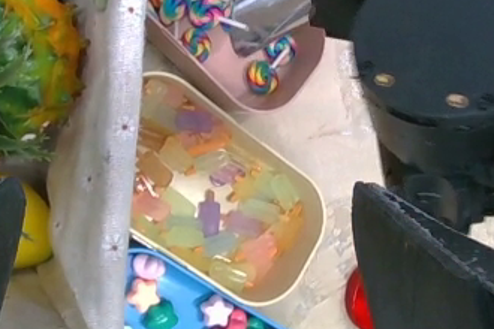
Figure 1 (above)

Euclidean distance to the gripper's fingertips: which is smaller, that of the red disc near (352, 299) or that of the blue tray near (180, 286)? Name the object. the blue tray
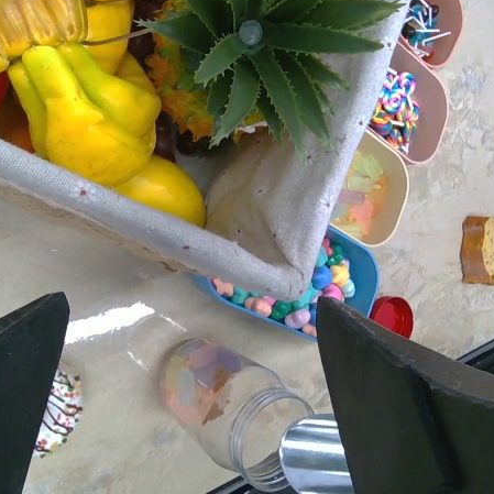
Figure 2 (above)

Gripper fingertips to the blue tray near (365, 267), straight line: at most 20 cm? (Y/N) N
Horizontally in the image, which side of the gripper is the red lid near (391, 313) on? right
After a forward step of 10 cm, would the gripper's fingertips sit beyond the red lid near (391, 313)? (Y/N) N
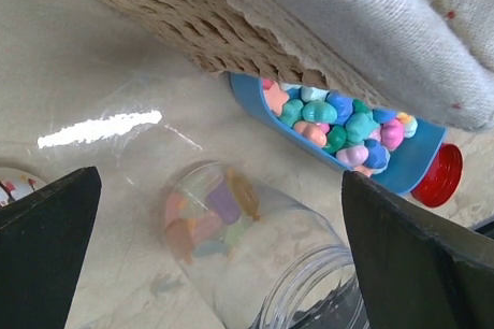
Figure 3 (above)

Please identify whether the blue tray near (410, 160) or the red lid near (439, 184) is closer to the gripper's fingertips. the blue tray
